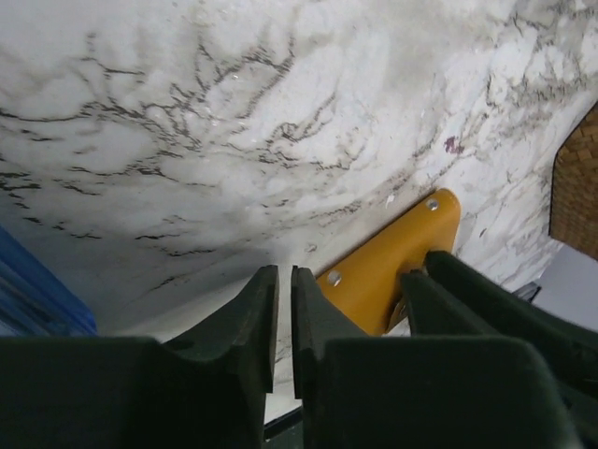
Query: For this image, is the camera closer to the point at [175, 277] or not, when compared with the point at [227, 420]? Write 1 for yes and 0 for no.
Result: 0
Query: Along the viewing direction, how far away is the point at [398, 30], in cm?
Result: roughly 13.1 centimetres
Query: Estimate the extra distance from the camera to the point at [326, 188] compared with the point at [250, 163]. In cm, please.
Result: roughly 3.2 centimetres
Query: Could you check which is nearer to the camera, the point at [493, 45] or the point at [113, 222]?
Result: the point at [113, 222]
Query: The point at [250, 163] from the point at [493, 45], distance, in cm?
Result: roughly 13.7 centimetres
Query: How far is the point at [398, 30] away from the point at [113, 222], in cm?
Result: roughly 11.6 centimetres
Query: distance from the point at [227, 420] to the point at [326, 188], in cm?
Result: roughly 10.7 centimetres
